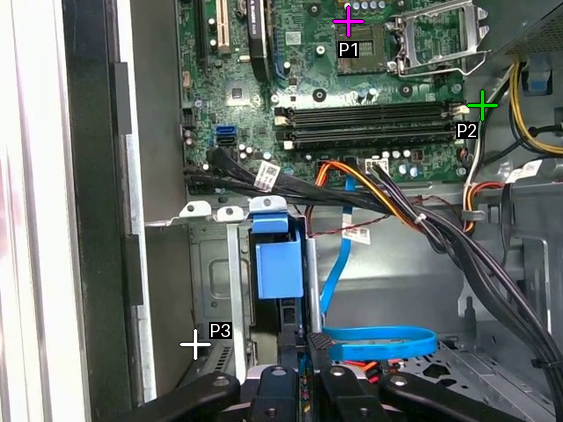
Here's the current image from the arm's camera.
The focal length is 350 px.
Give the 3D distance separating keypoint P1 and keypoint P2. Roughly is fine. around 14 cm
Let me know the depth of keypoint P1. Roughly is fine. around 30 cm
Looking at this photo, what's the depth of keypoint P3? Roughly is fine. around 31 cm
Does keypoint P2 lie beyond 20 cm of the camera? yep
